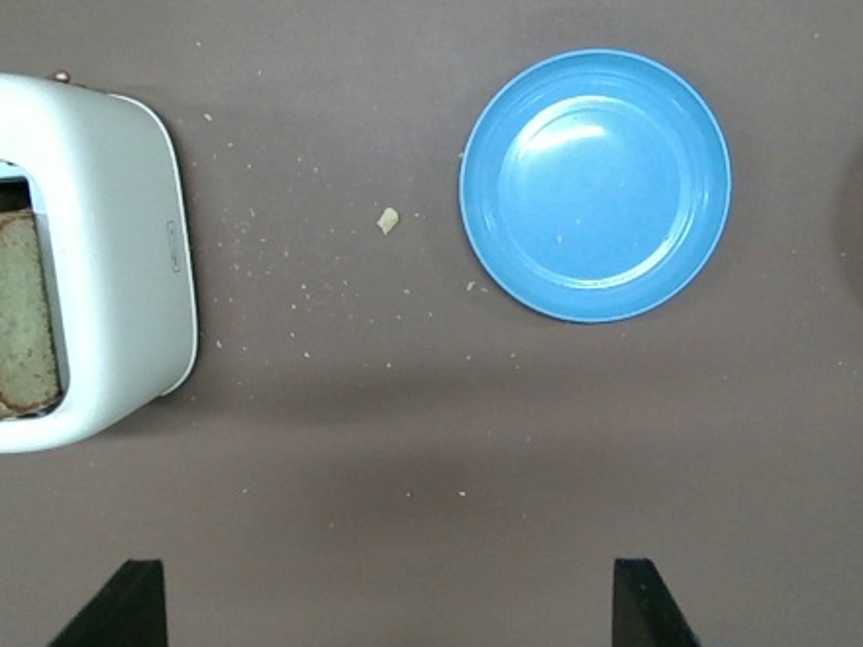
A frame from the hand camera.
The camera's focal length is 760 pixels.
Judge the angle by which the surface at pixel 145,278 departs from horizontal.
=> 90°
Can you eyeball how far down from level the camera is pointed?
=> 80°
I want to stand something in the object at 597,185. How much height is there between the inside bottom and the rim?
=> 1.3 cm
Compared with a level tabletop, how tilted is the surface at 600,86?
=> 13°
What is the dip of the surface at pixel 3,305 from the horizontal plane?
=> 88°
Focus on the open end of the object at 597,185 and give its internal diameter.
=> 18.4 cm
